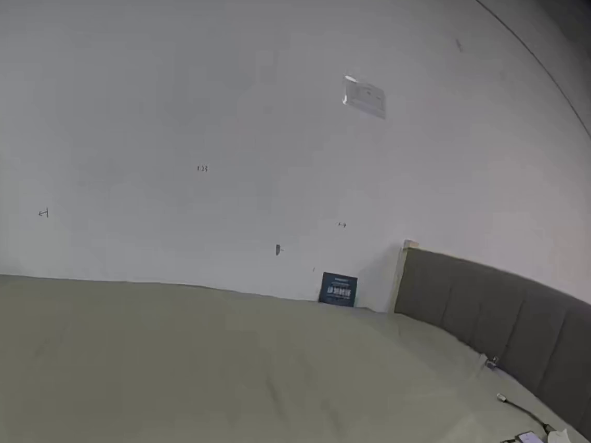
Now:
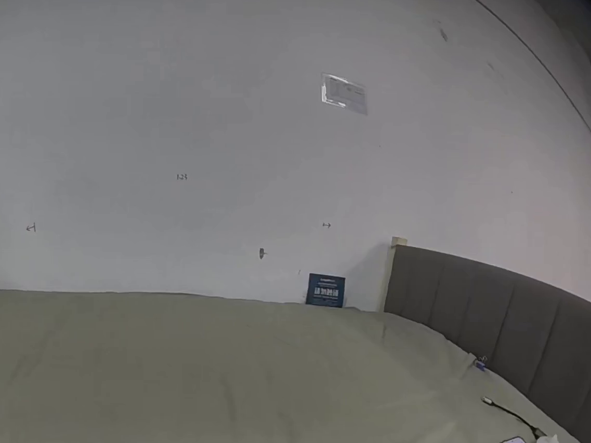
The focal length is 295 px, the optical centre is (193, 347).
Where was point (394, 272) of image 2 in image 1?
[405, 274]
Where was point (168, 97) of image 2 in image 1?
[190, 89]
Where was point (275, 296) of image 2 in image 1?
[288, 293]
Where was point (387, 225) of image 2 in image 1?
[400, 227]
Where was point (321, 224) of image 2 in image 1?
[336, 224]
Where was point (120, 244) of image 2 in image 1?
[135, 234]
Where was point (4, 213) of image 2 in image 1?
[15, 197]
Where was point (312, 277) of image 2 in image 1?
[326, 276]
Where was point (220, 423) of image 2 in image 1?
[265, 410]
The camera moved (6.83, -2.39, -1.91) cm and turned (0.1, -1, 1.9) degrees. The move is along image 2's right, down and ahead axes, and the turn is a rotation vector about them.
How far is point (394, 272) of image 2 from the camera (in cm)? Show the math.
Same point in image 1: (405, 274)
Lens distortion: too large to triangulate
Depth by eye ≈ 103.8 cm
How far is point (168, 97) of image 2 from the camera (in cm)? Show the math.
Same point in image 1: (190, 89)
Lens distortion: too large to triangulate
Depth by eye ≈ 88.4 cm
